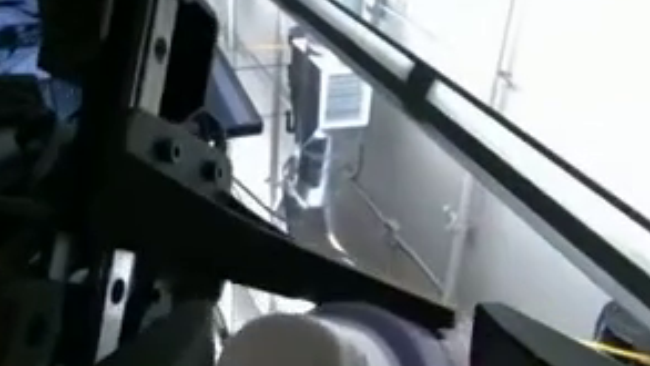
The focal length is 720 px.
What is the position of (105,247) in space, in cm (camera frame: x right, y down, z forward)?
(-5.3, 1.5, 16.9)

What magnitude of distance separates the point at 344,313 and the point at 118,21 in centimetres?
9.3

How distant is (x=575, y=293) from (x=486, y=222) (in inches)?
26.85

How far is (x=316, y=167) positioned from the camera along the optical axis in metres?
4.889

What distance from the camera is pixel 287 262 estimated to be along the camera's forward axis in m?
0.156

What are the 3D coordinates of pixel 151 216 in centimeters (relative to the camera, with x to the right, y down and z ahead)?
(-3.9, 0.7, 16.0)

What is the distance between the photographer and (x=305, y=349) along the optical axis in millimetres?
113

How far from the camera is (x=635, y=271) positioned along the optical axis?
2.081 metres

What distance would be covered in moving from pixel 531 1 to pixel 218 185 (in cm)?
354.8

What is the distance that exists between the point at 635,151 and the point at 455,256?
133.9 cm

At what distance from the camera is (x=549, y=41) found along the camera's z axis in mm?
3402

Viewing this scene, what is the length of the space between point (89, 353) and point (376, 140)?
183.47 inches

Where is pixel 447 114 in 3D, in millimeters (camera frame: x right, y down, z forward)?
(474, -269, 2900)

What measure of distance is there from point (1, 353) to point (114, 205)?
0.135 feet

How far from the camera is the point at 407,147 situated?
452.2cm

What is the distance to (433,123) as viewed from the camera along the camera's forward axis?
9.671 ft

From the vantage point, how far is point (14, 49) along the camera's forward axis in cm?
110.5

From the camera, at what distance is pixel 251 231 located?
0.514 ft
